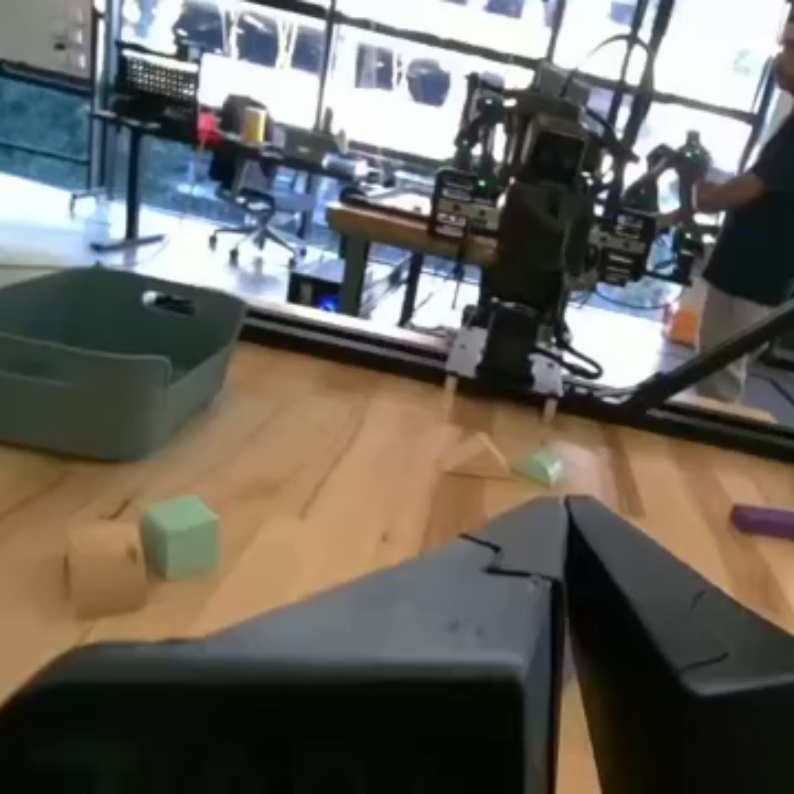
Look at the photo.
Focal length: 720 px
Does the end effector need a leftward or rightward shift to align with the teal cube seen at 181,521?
left

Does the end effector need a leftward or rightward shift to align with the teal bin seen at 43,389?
left

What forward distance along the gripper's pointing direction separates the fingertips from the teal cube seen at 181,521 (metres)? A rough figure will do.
0.23

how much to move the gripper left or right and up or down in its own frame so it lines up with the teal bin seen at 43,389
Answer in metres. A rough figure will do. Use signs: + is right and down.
-0.29, 0.08

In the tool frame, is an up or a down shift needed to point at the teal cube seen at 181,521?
down

